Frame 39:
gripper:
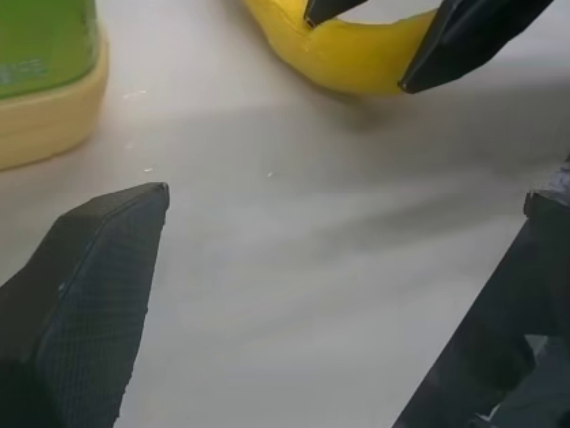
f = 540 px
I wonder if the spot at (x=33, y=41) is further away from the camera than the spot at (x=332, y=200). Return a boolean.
false
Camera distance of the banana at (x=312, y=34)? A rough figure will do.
approximately 224mm
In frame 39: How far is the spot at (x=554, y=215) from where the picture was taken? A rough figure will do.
approximately 90mm
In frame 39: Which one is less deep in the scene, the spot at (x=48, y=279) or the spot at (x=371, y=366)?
the spot at (x=48, y=279)
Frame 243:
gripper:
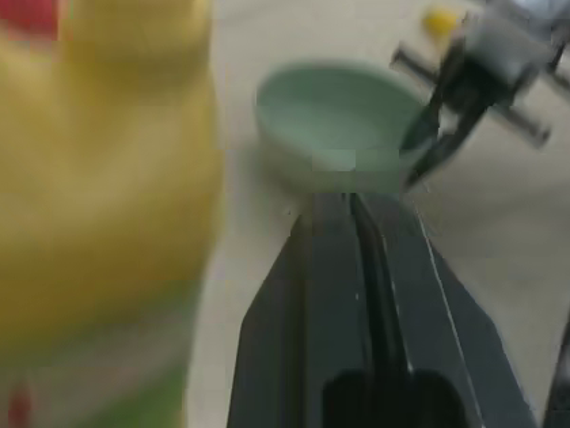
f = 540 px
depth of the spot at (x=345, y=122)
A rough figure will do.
approximately 413mm
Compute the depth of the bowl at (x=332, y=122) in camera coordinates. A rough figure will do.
approximately 409mm
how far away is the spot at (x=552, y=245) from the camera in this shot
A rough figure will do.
approximately 371mm
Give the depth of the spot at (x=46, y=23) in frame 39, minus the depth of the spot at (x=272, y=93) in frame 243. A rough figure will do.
-232mm
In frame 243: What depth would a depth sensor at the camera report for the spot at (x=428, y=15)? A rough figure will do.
approximately 613mm
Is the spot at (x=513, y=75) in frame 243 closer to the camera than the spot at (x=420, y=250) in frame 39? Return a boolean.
false
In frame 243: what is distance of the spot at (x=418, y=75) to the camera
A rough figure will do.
approximately 378mm
